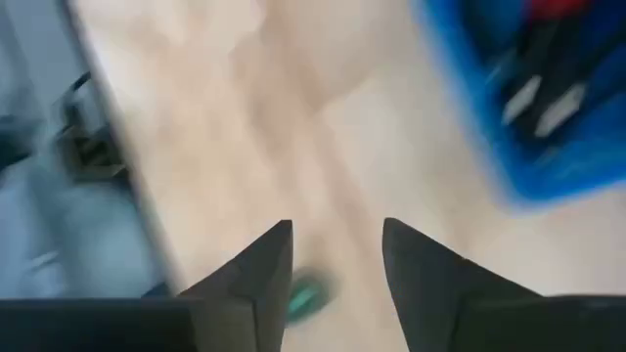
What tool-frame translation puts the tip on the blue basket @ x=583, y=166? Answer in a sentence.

The fingertips need to go 10.1 cm right, 1.5 cm up and 2.6 cm forward.

